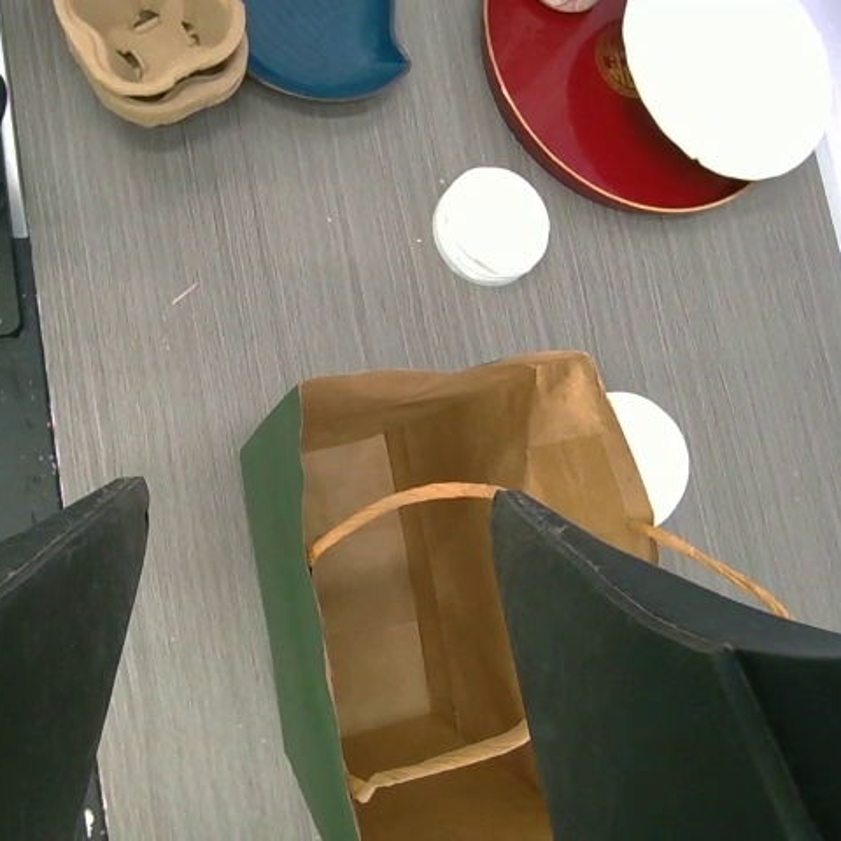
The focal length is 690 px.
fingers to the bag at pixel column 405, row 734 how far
38 cm
